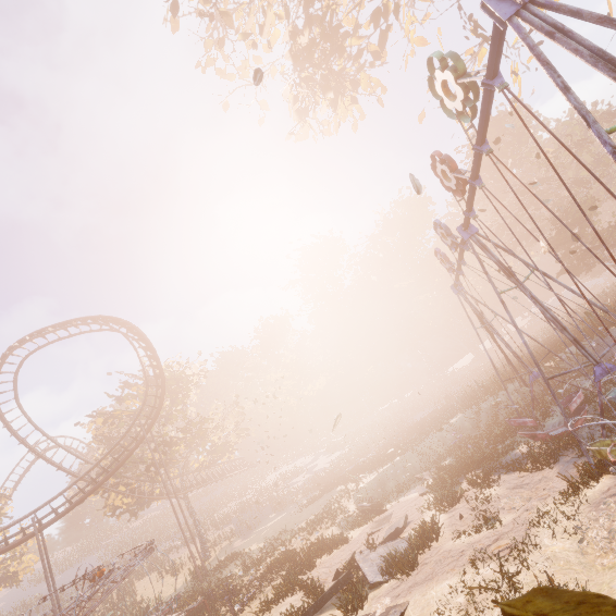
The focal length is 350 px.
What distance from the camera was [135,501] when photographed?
3266cm

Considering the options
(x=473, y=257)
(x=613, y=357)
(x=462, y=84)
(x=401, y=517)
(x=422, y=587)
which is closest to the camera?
(x=462, y=84)

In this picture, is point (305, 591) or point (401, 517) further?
point (401, 517)

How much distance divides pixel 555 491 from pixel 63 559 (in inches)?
3139

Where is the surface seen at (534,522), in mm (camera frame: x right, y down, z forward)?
(4672, 4447, 7166)

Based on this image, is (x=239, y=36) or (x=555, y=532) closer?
(x=555, y=532)

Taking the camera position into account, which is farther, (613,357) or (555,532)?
(613,357)

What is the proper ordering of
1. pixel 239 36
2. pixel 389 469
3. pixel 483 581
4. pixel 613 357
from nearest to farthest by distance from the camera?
1. pixel 483 581
2. pixel 613 357
3. pixel 239 36
4. pixel 389 469

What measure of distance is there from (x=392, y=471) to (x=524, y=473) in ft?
31.9

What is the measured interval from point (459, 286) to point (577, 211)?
87.1 ft

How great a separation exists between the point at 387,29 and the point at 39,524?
112 feet

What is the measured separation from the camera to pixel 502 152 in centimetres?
4677

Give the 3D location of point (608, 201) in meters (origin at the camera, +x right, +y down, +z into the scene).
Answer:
(49.76, -17.43, 58.86)

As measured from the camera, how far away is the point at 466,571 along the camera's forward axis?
698 cm

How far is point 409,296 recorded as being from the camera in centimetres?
6318

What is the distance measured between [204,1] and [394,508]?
85.3ft

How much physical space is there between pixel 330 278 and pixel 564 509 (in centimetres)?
7196

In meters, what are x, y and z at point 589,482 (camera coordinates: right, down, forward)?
(5.99, 3.74, 7.45)

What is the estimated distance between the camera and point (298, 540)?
19.1 m

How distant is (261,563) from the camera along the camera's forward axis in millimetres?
18872

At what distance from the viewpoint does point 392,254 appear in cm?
7179

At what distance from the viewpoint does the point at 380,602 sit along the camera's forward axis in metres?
7.93

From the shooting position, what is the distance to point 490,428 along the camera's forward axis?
1717 centimetres
